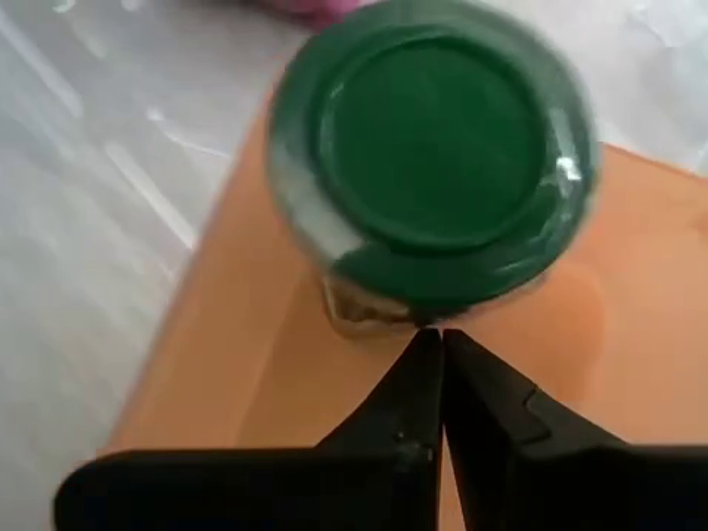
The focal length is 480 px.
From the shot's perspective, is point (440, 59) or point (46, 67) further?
point (46, 67)

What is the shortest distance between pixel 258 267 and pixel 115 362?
59 millimetres

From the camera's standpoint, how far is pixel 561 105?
8.1cm

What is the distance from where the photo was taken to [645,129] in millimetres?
183

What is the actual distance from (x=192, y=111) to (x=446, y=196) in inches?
5.71

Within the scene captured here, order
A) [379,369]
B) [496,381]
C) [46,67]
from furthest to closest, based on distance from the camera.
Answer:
[46,67]
[379,369]
[496,381]

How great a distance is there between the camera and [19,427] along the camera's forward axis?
0.171 metres

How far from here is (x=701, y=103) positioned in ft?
0.604

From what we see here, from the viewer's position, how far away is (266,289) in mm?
177

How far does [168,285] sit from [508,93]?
140mm

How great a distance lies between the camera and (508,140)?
0.079 meters

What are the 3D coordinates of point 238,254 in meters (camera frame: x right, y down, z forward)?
(-0.042, -0.004, 0.180)

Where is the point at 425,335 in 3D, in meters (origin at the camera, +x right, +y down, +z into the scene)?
(0.015, 0.014, 0.098)

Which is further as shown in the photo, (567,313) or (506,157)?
(567,313)

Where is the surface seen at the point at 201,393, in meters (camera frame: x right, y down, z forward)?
(-0.052, 0.044, 0.171)

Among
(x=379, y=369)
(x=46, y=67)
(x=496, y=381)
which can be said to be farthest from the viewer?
(x=46, y=67)

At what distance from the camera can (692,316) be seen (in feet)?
0.551

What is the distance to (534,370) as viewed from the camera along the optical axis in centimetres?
16.7

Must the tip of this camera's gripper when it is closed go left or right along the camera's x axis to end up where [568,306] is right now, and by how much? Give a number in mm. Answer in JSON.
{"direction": "right", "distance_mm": 59}

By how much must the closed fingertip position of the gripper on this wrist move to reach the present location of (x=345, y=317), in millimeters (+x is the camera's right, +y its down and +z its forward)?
(-23, 0, 64)

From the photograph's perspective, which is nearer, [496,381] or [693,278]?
[496,381]

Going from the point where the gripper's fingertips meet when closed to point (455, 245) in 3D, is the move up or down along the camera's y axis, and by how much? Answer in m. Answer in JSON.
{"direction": "up", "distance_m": 0.022}

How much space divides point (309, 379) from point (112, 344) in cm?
7.0

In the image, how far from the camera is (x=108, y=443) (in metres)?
0.169

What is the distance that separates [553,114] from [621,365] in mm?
124

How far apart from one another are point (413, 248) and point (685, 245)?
0.500 ft

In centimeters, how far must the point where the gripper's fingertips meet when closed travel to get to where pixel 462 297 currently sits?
3.2
